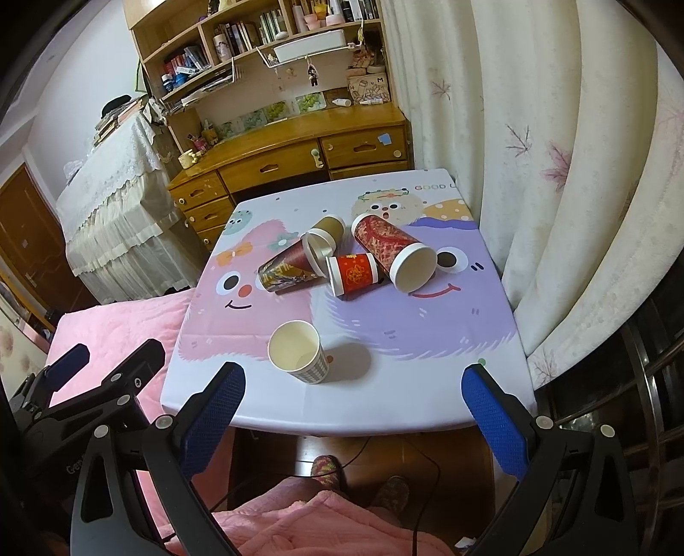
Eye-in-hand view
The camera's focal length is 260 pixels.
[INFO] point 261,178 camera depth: 111.5 cm.
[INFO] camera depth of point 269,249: 62.6 cm.
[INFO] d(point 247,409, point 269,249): 38.7 cm.
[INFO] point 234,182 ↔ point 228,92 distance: 77.7 cm.
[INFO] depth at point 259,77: 113.0 cm.
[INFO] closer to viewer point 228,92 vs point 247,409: Point 247,409.
